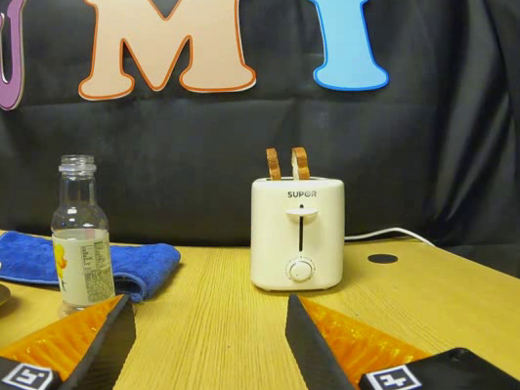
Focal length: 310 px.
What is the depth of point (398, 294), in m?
0.355
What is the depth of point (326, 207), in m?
0.394
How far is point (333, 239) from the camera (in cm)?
39.5
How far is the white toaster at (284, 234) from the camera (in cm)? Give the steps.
Physical size ≈ 13.2 cm
Edge pixels: (250, 234), (343, 234)
Size in the image = 343 - 250 = 93 px
Depth = focal length * physical size / size in the image = 310 * 13.2 / 93 = 44.0 cm
